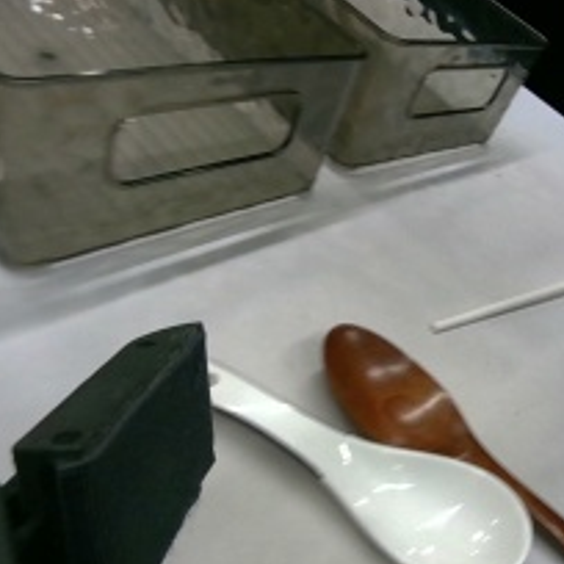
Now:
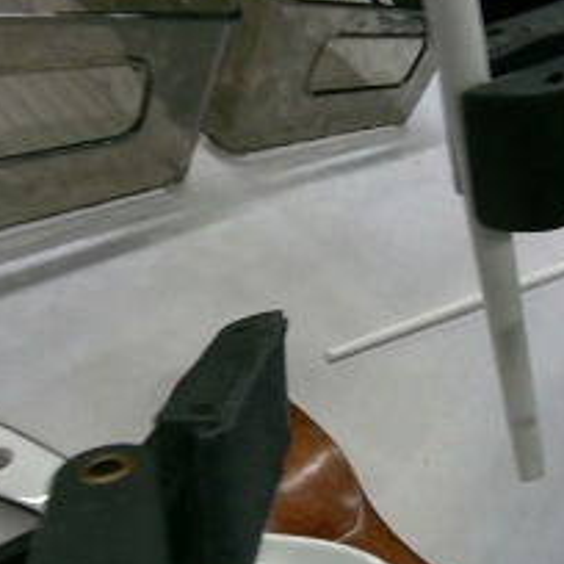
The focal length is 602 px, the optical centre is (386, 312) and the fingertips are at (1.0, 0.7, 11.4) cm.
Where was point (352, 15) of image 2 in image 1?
[448, 51]
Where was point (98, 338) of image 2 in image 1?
[259, 306]
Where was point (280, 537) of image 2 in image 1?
[409, 452]
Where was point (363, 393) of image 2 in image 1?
[463, 358]
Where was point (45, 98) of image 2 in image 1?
[223, 124]
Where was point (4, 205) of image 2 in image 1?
[190, 205]
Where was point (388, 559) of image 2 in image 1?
[494, 474]
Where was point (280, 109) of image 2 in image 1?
[387, 130]
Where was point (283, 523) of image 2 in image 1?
[409, 443]
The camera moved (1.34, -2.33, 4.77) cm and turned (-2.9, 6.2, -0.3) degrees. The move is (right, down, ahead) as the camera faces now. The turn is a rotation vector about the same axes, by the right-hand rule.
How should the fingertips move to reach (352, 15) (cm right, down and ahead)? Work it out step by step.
Match in image 1: (448, 51)
Lens distortion: small
Corrected for the turn = (448, 51) rotated by (2.9, -6.2, 0.3) degrees = (385, 16)
Disparity in x = 385 - 352 = 33 px
Pixels from centre = 385 - 386 = -1 px
Depth = (focal length * move right - pixels from centre * move ahead) / disparity = (602 * 1.34 - (-1) * 4.77) / 33 = (806.68 - (-4.77)) / 33 = 811.45 / 33 = 24.6 cm
Right of the camera: about -1.4 cm
Down from the camera: about -12.3 cm
From the fingertips = (right, down, depth) - fingertips = (-1.4, -12.3, 24.6) - (1.0, 0.7, 11.4) = (-2.4, -13.0, 13.2) cm
Between the fingers? no
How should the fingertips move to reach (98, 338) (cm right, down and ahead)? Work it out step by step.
Match in image 1: (259, 306)
Lens distortion: small
Corrected for the turn = (259, 306) rotated by (2.9, -6.2, 0.3) degrees = (189, 274)
Disparity in x = 189 - 98 = 91 px
Pixels from centre = 189 - 386 = -197 px
Depth = (focal length * move right - pixels from centre * move ahead) / disparity = (602 * 1.34 - (-197) * 4.77) / 91 = (806.68 - (-939.69)) / 91 = 1746.37 / 91 = 19.2 cm
Right of the camera = (x - centre x) * depth / focal length = (98 - 386) * 19.2 / 602 = -9.2 cm
Down from the camera = (y - centre y) * depth / focal length = (338 - 312) * 19.2 / 602 = 0.8 cm
From the fingertips = (right, down, depth) - fingertips = (-9.2, 0.8, 19.2) - (1.0, 0.7, 11.4) = (-10.2, 0.1, 7.8) cm
Between the fingers? no
